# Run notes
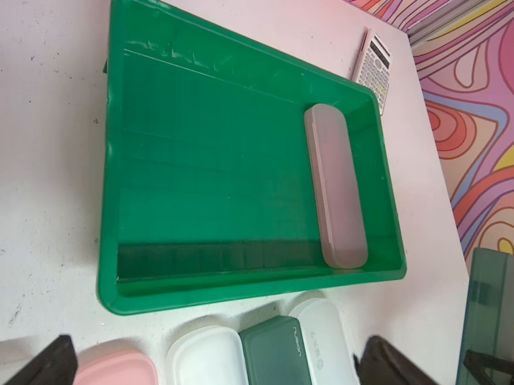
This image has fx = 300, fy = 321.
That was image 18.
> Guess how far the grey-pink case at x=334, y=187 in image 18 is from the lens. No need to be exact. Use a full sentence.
The distance from the camera to the grey-pink case at x=334, y=187 in image 18 is 416 millimeters.
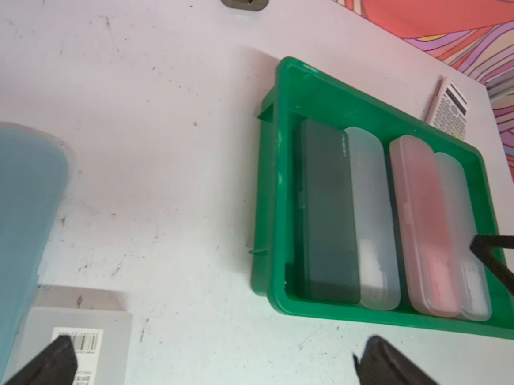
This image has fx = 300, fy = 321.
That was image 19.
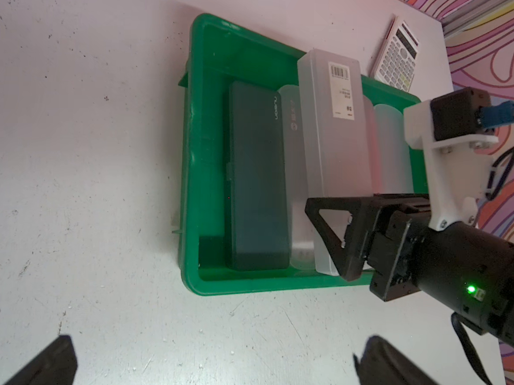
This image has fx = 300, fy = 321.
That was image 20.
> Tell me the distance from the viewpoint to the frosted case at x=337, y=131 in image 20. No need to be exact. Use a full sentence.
The camera depth at the frosted case at x=337, y=131 in image 20 is 313 millimeters.
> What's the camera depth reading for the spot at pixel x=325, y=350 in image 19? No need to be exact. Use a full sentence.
The range from the camera to the spot at pixel x=325, y=350 in image 19 is 333 millimeters.
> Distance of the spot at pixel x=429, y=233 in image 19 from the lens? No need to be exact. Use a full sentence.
Relative to the camera, the spot at pixel x=429, y=233 in image 19 sits at a depth of 404 millimeters.
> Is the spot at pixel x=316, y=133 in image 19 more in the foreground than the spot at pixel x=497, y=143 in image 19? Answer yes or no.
Yes.
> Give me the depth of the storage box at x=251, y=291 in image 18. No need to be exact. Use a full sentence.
The distance from the camera to the storage box at x=251, y=291 in image 18 comes out to 256 millimeters.
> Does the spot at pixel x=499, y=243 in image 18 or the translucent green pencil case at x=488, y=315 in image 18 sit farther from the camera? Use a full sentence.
Of the spot at pixel x=499, y=243 in image 18 and the translucent green pencil case at x=488, y=315 in image 18, the one sitting further away is the spot at pixel x=499, y=243 in image 18.
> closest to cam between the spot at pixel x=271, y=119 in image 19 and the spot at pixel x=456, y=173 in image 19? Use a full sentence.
Between the spot at pixel x=271, y=119 in image 19 and the spot at pixel x=456, y=173 in image 19, the one closer to the camera is the spot at pixel x=271, y=119 in image 19.
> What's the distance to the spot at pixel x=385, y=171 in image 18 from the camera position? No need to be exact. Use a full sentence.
The spot at pixel x=385, y=171 in image 18 is at a depth of 432 millimeters.
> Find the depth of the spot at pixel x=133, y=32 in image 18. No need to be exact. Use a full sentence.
In camera coordinates, the spot at pixel x=133, y=32 in image 18 has a depth of 267 millimeters.
